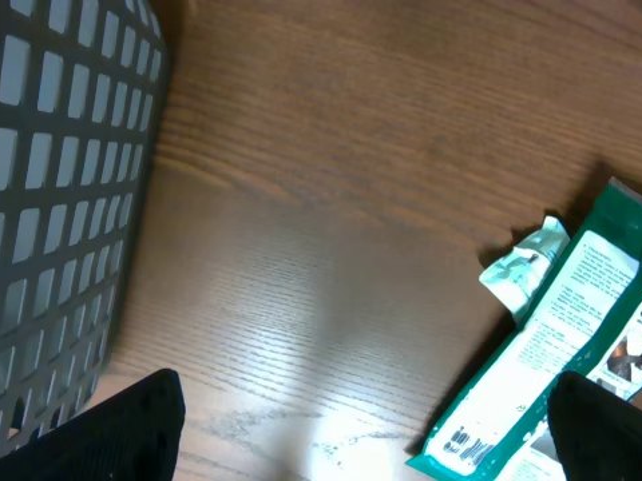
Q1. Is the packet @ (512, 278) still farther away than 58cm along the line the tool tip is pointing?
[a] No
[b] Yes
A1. [a]

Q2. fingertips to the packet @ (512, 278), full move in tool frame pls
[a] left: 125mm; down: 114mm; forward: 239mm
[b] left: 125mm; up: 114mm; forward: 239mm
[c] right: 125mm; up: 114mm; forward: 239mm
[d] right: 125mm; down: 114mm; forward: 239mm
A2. [d]

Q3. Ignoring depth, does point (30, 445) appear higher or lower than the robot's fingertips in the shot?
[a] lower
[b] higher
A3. [a]

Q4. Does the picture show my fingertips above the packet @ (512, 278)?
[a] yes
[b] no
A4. [b]

